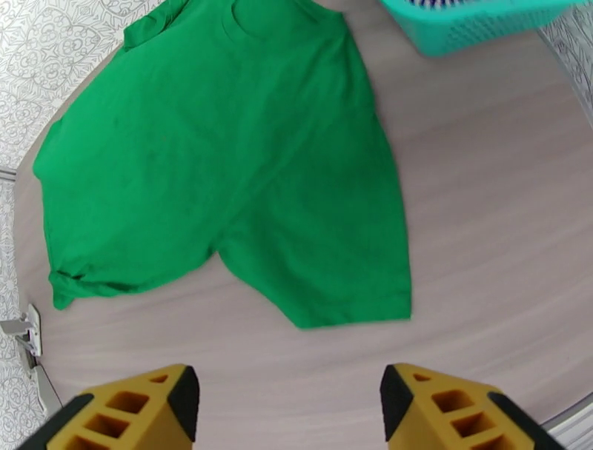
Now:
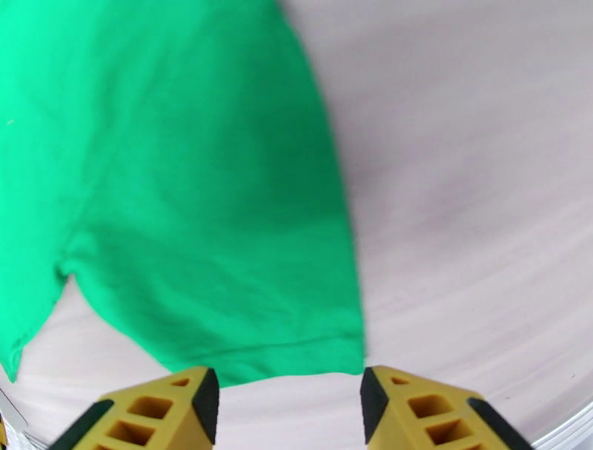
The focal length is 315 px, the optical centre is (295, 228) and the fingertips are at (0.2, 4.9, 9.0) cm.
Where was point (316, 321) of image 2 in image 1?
[384, 283]
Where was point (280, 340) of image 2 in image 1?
[361, 296]
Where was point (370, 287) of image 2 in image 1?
[416, 263]
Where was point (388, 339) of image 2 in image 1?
[426, 300]
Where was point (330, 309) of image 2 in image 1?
[393, 275]
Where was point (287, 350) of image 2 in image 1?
[364, 303]
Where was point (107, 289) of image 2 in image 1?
[252, 258]
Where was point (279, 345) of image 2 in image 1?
[359, 299]
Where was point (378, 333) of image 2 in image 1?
[419, 296]
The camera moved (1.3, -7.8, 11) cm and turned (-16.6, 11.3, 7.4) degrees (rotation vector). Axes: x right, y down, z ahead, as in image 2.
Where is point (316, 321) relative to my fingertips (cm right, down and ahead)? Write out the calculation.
Same point in image 1: (384, 283)
Lens distortion: small
With the camera's turn undone = (384, 283) rotated by (16.6, -11.3, -7.4) degrees = (319, 183)
Parallax in y = 183 - 321 = -138 px
Pixels from centre = 183 - 228 = -45 px
Depth = (focal length * move down - pixels from centre * move ahead) / parallax = (315 * (-7.8) - (-45) * 11) / (-138) = (-2457 - (-495)) / (-138) = -1962 / (-138) = 14.2 cm
Right of the camera = (x - centre x) * depth / focal length = (316 - 295) * 14.2 / 315 = 0.9 cm
Down from the camera = (y - centre y) * depth / focal length = (321 - 228) * 14.2 / 315 = 4.2 cm
Offset = (right, down, depth) - fingertips = (0.9, 4.2, 14.2) - (0.2, 4.9, 9.0) = (0.7, -0.7, 5.2) cm
Is that point where the fingertips would close? no
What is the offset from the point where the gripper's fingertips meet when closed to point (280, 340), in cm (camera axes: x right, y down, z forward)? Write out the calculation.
Same point in image 1: (361, 296)
Lens distortion: small
With the camera's turn undone = (361, 296) rotated by (16.6, -11.3, -7.4) degrees = (299, 198)
Parallax in y = 198 - 340 = -142 px
Pixels from centre = 198 - 228 = -30 px
Depth = (focal length * move down - pixels from centre * move ahead) / parallax = (315 * (-7.8) - (-30) * 11) / (-142) = (-2457 - (-330)) / (-142) = -2127 / (-142) = 15.0 cm
Right of the camera ≈ -0.7 cm
Down from the camera ≈ 5.7 cm
Offset = (right, down, depth) - fingertips = (-0.7, 5.7, 15.0) - (0.2, 4.9, 9.0) = (-0.9, 0.8, 6.0) cm
Is that point where the fingertips would close? no
